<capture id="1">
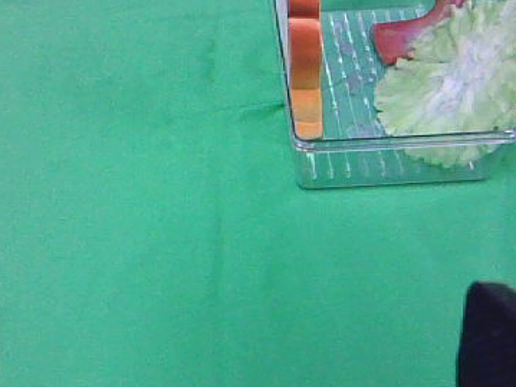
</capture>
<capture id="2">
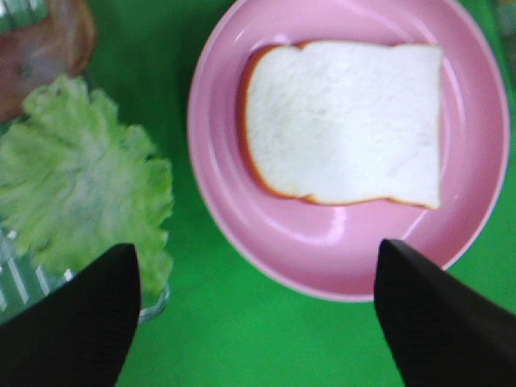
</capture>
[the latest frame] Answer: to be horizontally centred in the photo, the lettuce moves right.
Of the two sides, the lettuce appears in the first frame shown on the right.
